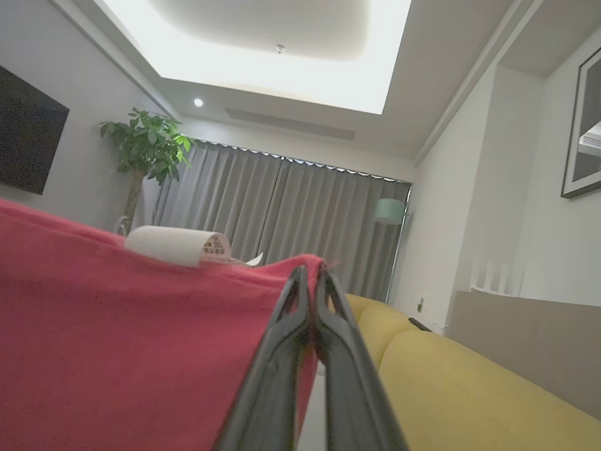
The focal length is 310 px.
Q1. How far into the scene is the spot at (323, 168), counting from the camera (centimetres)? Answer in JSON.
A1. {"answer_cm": 376.7}

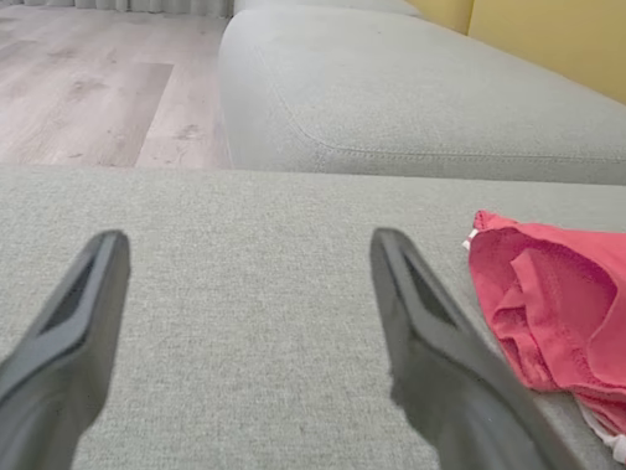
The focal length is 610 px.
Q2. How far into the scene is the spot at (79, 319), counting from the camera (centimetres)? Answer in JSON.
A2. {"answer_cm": 8.0}

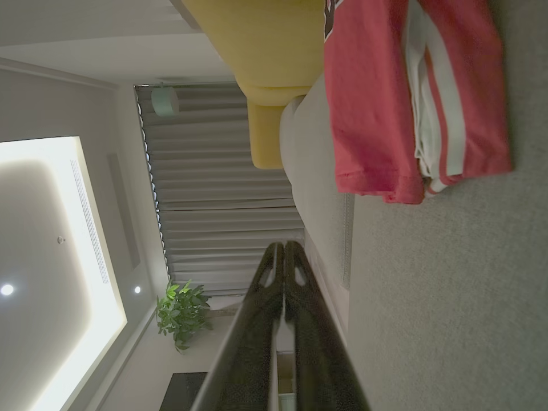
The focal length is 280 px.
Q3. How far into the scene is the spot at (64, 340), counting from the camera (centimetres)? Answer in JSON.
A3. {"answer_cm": 263.7}

